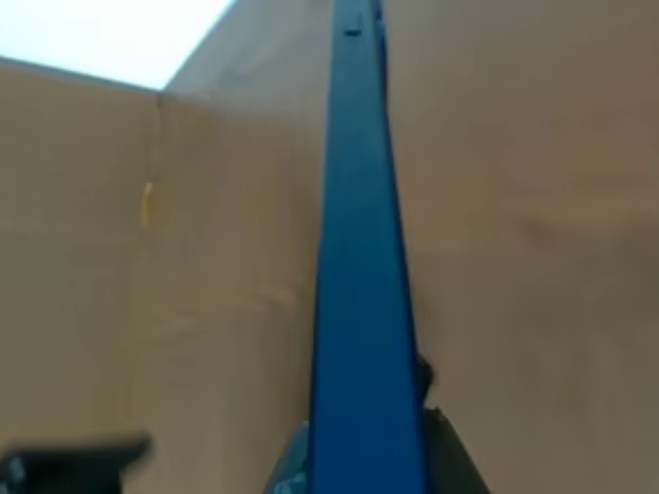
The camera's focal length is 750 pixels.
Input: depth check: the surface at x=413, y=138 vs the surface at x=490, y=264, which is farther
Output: surface at x=413, y=138
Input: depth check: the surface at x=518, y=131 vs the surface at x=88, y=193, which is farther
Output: surface at x=88, y=193
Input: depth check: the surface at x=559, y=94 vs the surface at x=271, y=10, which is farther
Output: surface at x=271, y=10
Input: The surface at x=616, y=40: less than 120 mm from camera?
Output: no
